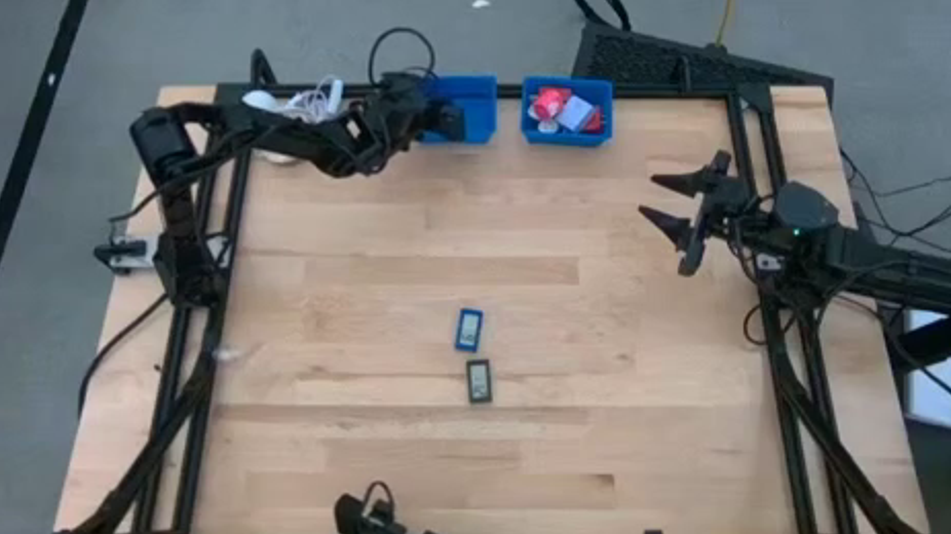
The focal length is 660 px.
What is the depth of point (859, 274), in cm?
84.6
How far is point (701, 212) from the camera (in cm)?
90.9
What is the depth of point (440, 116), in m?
1.014
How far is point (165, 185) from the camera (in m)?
0.731
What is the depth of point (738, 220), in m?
0.827
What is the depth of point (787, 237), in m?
0.825
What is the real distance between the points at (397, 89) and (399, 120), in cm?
4.5
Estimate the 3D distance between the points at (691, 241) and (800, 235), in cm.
13.0
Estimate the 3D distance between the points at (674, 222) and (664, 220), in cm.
1.4
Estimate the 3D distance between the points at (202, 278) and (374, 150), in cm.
30.5
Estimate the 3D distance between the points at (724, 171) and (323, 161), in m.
0.552
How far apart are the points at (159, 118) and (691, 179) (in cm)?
68.2
